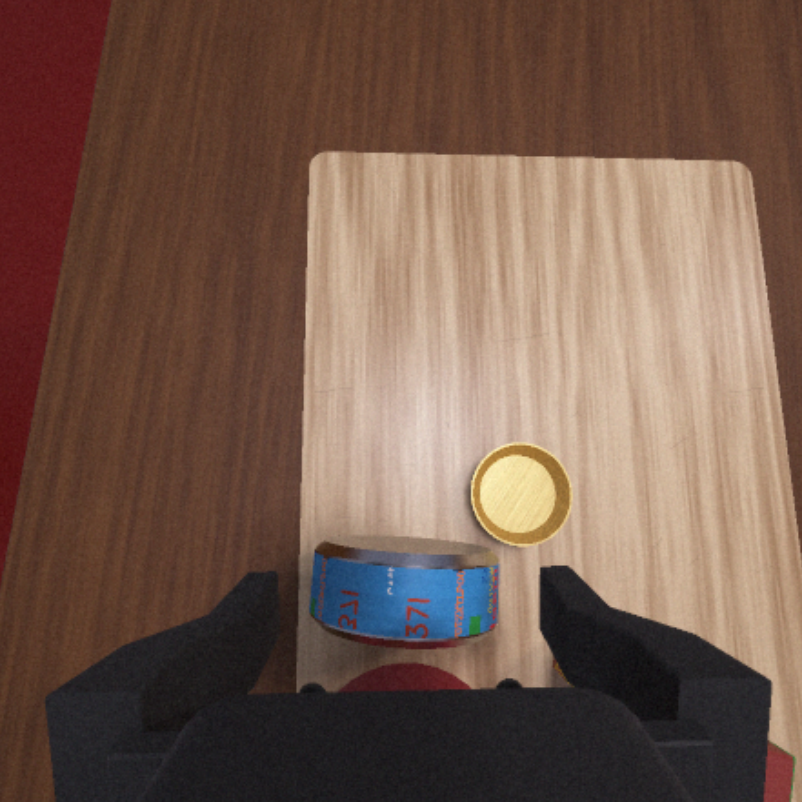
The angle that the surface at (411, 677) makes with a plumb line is 0°.
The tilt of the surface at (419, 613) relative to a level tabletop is 6°.
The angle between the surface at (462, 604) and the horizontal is 30°.
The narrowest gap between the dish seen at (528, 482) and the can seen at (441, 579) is 15 mm.
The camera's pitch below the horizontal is 79°.
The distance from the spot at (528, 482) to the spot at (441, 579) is 107 mm.
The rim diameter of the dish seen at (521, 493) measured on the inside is 54 mm.
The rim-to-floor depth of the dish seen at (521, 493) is 9 mm.
